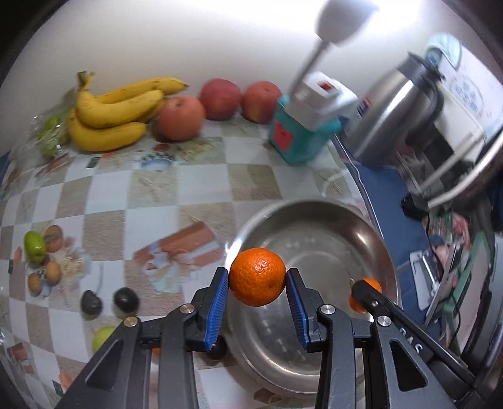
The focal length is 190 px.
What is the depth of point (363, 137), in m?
0.314
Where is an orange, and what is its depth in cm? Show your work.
Location: (257, 273)
Endpoints: (255, 306), (258, 247)
Apparent span = sqrt((258 - 255)^2 + (306 - 247)^2) = 59 px
Physical span ≈ 3.8 cm
Depth = focal length * physical span / apparent span = 190 * 3.8 / 59 = 12.2 cm
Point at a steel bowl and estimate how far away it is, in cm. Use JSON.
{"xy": [320, 238], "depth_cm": 24.0}
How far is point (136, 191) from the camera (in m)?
0.208
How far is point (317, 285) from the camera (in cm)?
21.4
